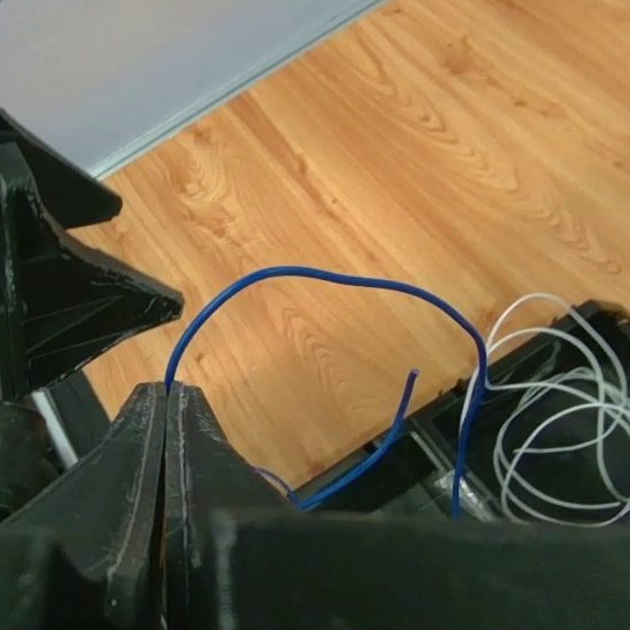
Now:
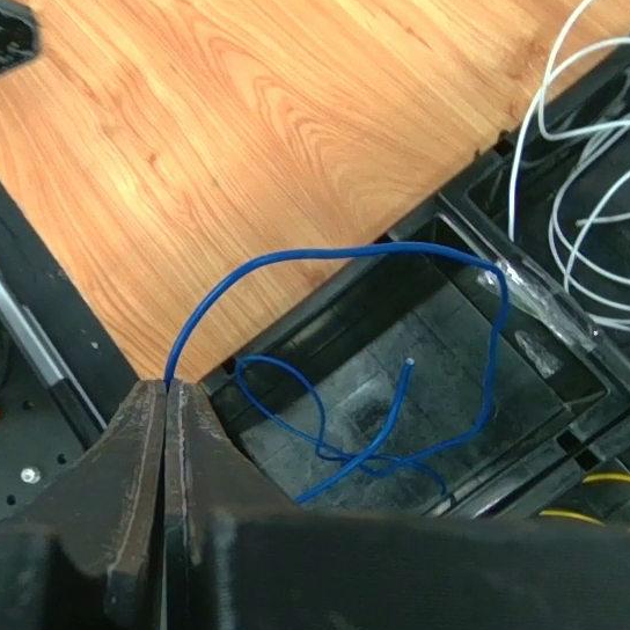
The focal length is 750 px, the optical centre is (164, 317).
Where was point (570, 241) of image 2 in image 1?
[508, 462]
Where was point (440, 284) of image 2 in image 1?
[411, 483]
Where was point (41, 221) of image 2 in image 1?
[105, 393]
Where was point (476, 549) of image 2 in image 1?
on the gripper
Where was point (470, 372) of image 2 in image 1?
hidden
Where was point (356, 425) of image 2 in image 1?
hidden
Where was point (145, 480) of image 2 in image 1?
on the gripper
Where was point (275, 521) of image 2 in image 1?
on the gripper
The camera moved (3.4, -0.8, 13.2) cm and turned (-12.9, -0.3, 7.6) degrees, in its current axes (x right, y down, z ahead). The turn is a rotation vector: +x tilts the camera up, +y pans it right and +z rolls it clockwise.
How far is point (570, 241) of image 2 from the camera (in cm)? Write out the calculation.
In image 1: (508, 462)
Lens distortion: small
Corrected for the turn = (508, 462) rotated by (12.9, 0.3, -7.6) degrees = (514, 246)
Disparity in x = 514 - 570 = -56 px
Pixels from centre = 514 - 164 = 350 px
Depth = (focal length · move right - pixels from centre · move ahead) / disparity = (750 · 3.4 - 350 · 13.2) / (-56) = (2550 - 4620) / (-56) = -2070 / (-56) = 37.0 cm
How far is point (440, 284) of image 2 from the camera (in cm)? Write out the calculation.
In image 1: (411, 483)
Lens distortion: small
Corrected for the turn = (411, 483) rotated by (12.9, 0.3, -7.6) degrees = (419, 279)
Disparity in x = 419 - 440 = -21 px
Pixels from centre = 419 - 164 = 255 px
Depth = (focal length · move right - pixels from centre · move ahead) / disparity = (750 · 3.4 - 255 · 13.2) / (-21) = (2550 - 3366) / (-21) = -816 / (-21) = 38.9 cm
